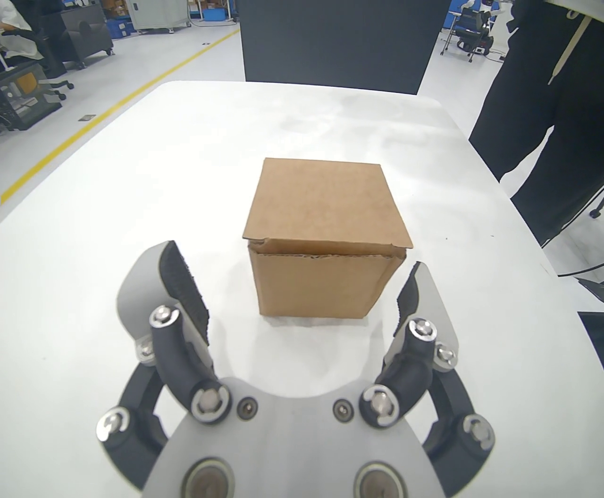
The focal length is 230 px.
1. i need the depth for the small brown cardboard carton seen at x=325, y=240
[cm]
10.1
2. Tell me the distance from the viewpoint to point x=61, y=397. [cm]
13.9
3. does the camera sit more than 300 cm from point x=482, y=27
yes
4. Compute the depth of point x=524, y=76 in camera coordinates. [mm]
456
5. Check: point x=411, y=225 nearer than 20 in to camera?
yes
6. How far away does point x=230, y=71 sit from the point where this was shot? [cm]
256.2
